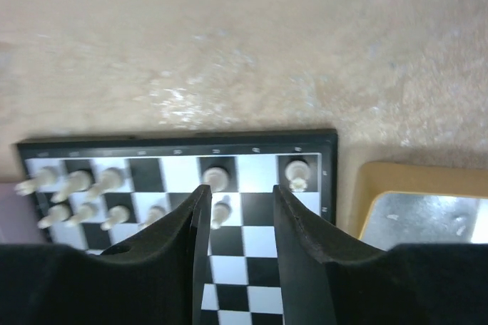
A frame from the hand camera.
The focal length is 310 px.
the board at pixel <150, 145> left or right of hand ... Left
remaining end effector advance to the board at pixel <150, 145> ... 8.4cm
